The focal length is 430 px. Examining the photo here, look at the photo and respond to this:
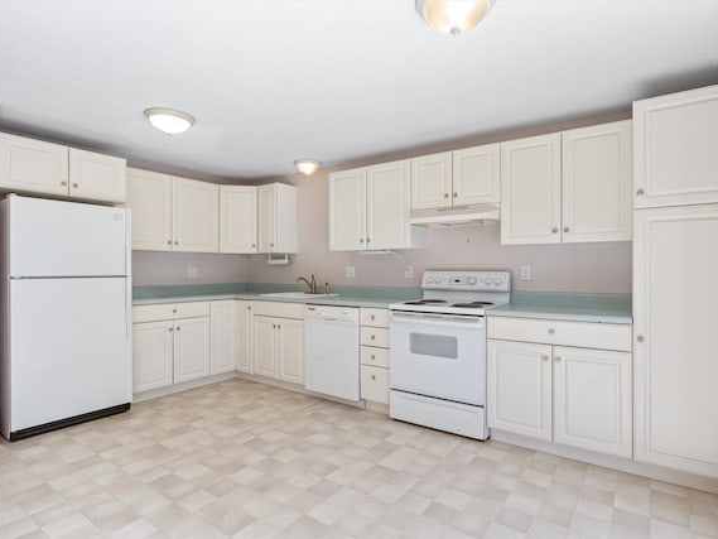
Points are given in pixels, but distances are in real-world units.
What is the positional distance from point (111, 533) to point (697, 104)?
3.45 metres

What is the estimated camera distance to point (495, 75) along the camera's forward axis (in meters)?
2.31

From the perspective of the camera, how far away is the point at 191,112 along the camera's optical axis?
2914mm

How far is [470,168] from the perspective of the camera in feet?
10.3

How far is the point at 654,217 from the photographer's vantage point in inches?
87.6

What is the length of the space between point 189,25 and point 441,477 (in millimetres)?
2552

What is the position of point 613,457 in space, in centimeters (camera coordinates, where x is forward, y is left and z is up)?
(239, -147, -108)

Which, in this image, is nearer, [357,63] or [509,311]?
[357,63]

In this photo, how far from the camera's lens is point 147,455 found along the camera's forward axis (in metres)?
2.68

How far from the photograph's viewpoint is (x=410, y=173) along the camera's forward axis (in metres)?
3.45

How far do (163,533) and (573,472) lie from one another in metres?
2.12

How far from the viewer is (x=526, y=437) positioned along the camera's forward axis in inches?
106

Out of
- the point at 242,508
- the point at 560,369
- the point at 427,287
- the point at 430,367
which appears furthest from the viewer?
the point at 427,287

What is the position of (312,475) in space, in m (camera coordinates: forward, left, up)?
(2.39, 0.26, -1.15)

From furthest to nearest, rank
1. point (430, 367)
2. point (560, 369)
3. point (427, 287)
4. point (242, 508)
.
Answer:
point (427, 287), point (430, 367), point (560, 369), point (242, 508)

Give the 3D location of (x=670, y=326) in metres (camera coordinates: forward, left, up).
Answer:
(2.18, -1.64, -0.30)

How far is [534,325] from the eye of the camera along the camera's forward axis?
2.60 meters

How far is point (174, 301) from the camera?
388 cm

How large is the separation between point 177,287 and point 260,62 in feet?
9.68

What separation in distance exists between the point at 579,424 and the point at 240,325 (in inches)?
125

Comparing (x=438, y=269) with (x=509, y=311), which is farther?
(x=438, y=269)

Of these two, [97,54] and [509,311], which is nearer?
[97,54]

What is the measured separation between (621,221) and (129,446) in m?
3.40
